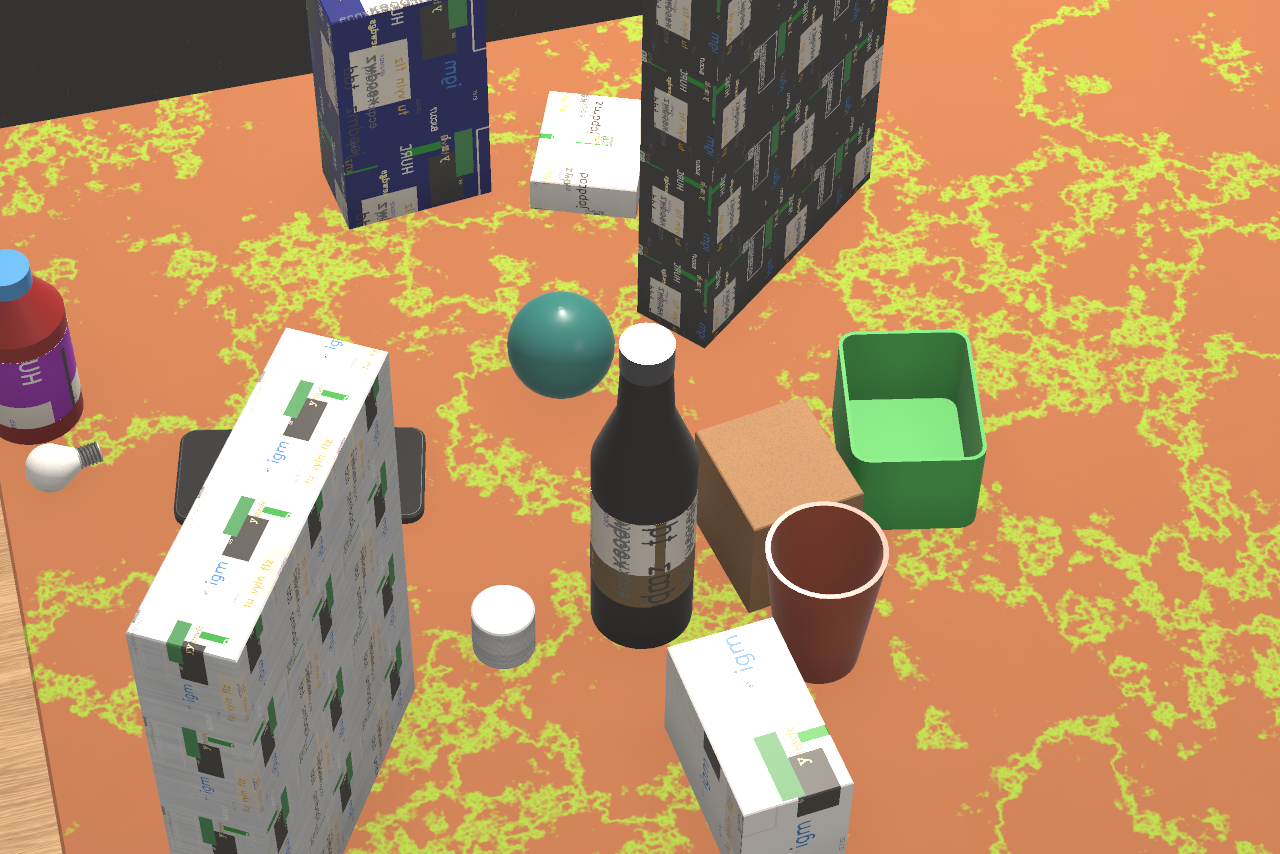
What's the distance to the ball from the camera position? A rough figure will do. 175cm
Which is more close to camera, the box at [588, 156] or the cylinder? the cylinder
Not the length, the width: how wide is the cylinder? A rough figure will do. 4cm
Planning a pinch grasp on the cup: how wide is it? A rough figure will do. 6cm
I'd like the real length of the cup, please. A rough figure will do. 11cm
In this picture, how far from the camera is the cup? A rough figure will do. 166cm
